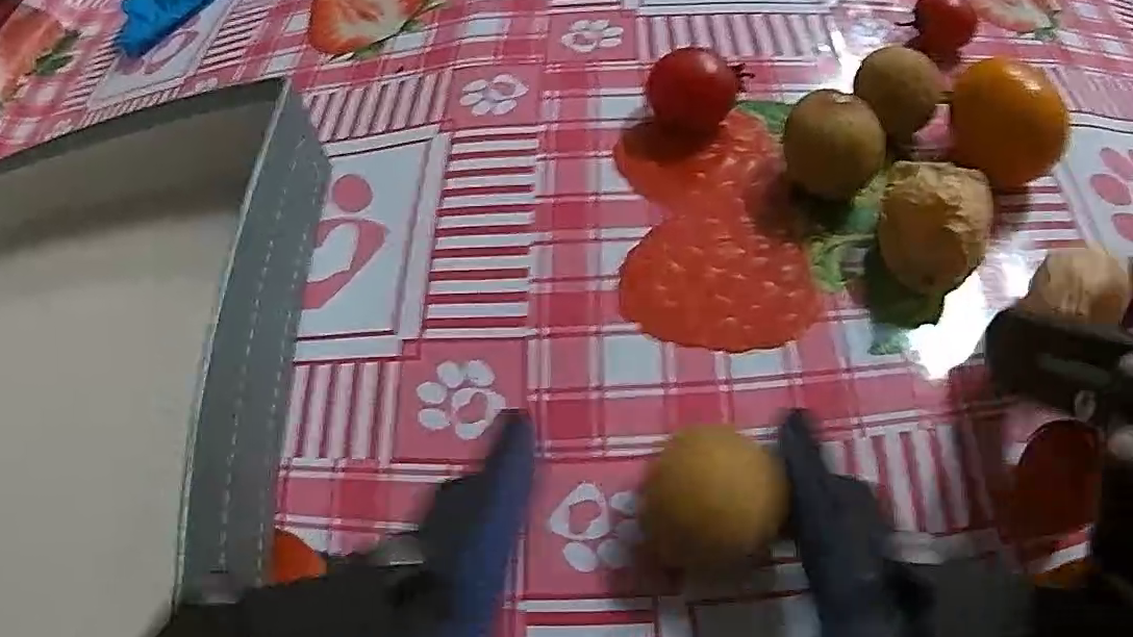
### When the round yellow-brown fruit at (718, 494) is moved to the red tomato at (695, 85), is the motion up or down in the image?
Up.

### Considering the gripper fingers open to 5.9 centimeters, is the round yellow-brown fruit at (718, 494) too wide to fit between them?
No.

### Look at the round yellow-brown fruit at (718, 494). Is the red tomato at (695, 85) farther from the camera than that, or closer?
Farther.

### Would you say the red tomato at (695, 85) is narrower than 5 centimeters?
Yes.

